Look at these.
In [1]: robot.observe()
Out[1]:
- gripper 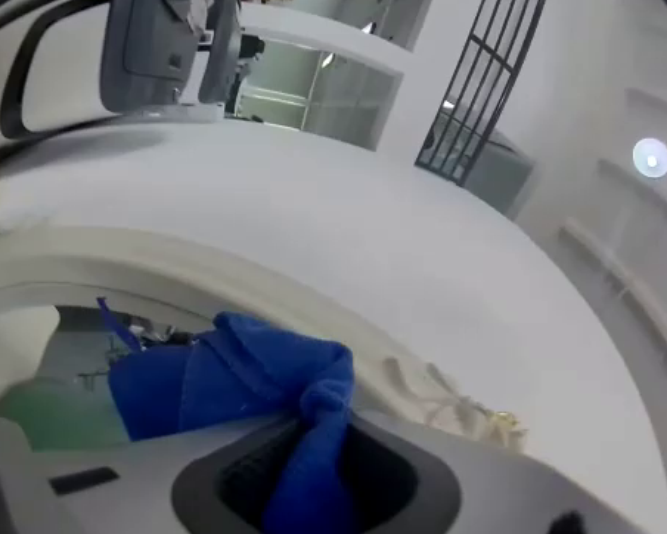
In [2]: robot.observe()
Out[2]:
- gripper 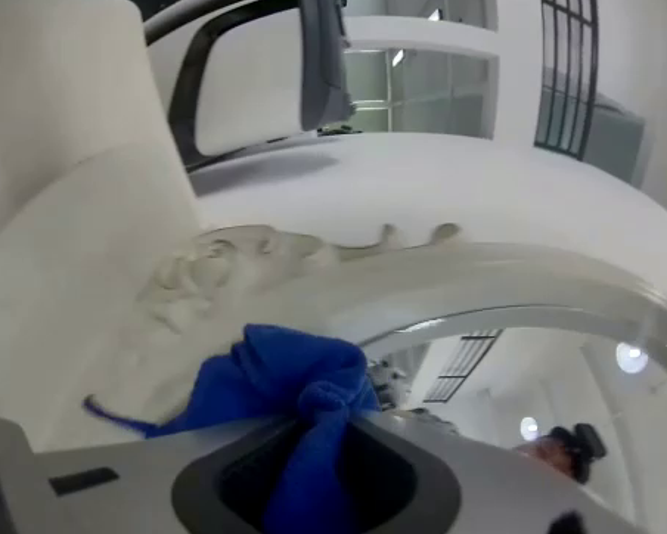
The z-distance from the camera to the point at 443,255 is 0.160 m.
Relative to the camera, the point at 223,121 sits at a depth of 0.462 m.
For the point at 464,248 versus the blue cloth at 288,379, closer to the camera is the blue cloth at 288,379.
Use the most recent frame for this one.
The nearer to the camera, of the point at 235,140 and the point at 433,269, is the point at 433,269.
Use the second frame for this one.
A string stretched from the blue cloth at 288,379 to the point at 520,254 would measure 0.201 m.
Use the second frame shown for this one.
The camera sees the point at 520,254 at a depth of 0.161 m.
